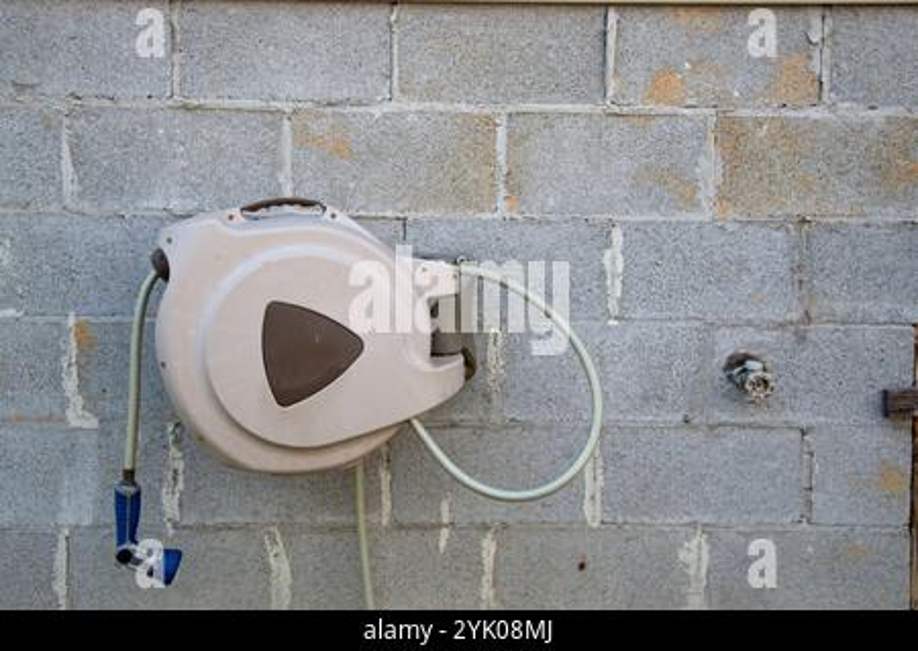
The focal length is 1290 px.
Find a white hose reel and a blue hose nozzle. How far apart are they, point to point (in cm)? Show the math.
White hose reel: pixel (304, 345), depth ≈ 215.1 cm
Blue hose nozzle: pixel (129, 537), depth ≈ 230.8 cm
Offset across the image ≈ 48.0 cm
Depth offset = 230.8 − 215.1 = 15.7 cm
Distance = √(offset across the image² + depth offset²) = √(48.0² + 15.7²) = 50.5 cm
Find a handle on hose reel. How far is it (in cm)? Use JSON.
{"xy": [282, 203], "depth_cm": 224.7}
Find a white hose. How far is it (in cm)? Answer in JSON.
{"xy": [594, 405], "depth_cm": 230.3}
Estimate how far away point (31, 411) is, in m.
2.475
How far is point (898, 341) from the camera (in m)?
2.481
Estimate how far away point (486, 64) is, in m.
2.431
